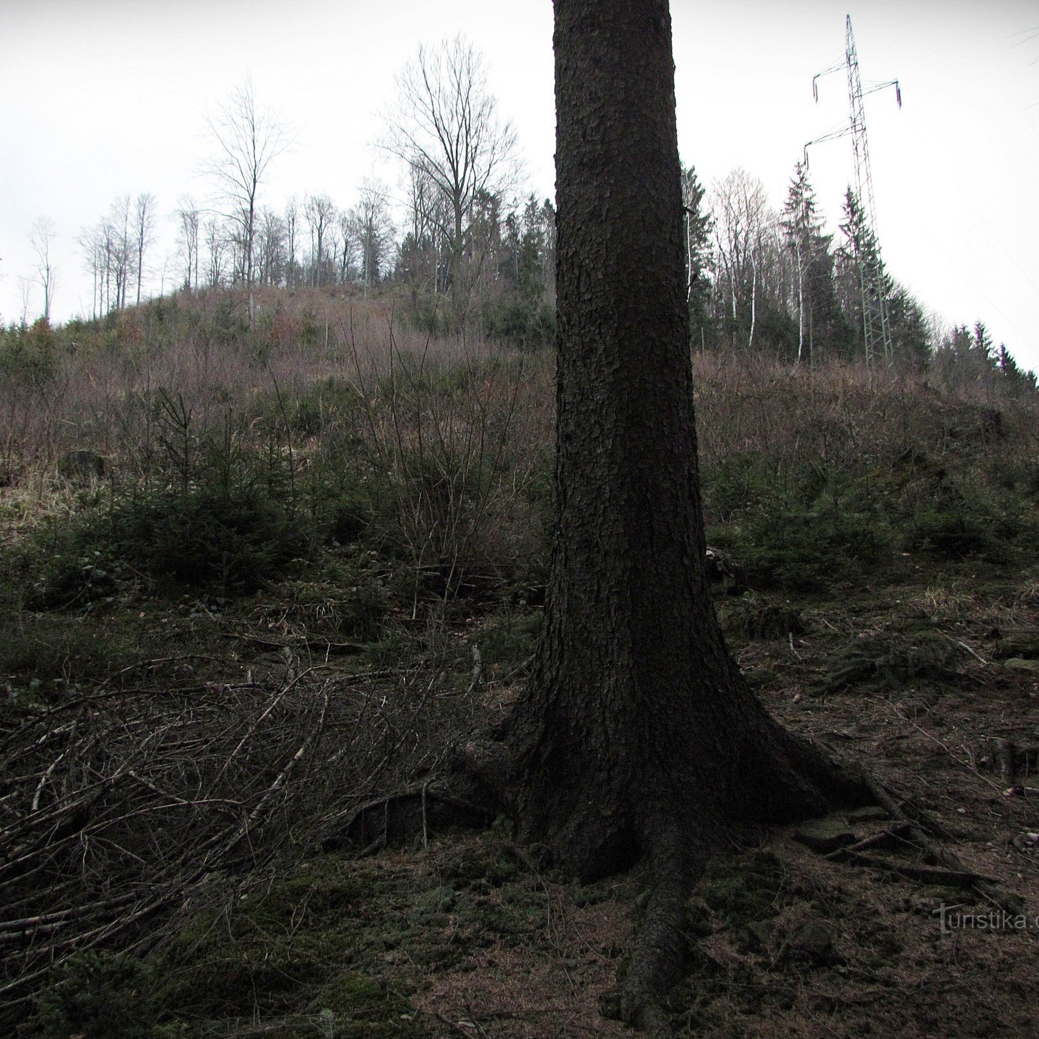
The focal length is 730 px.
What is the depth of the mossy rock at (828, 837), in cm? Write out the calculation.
Opposite edges: (798, 841), (850, 824)
Real size ~ 16.8 cm
Size in pixels = sqrt((850 - 798)**2 + (841 - 824)**2) = 55 px
Distance = focal length * real size / size in pixels = 730 * 16.8 / 55 = 223.0 cm
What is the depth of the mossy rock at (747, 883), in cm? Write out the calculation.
Opposite edges: (699, 889), (781, 888)
Real size ~ 22.4 cm
Size in pixels = sqrt((781 - 699)**2 + (889 - 888)**2) = 82 px
Distance = focal length * real size / size in pixels = 730 * 22.4 / 82 = 199.4 cm
